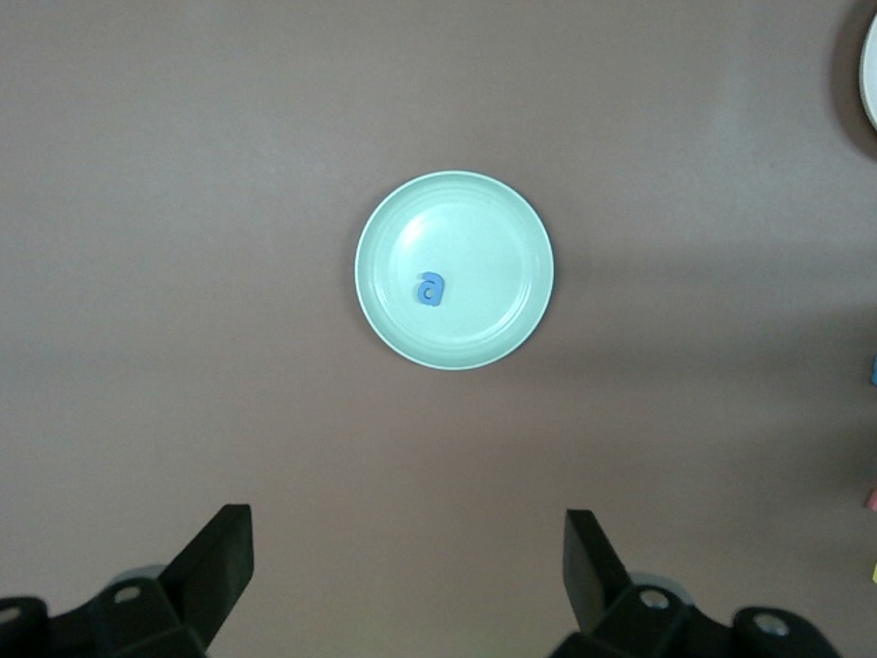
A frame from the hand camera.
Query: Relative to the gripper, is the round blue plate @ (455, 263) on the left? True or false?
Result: false
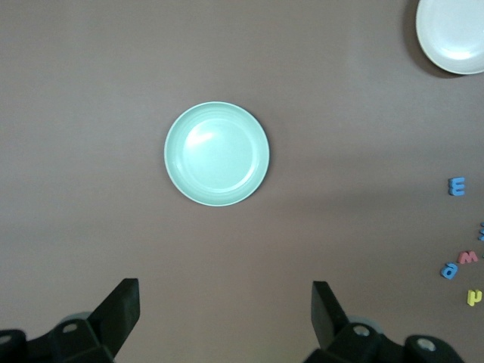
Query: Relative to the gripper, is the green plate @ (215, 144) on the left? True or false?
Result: true
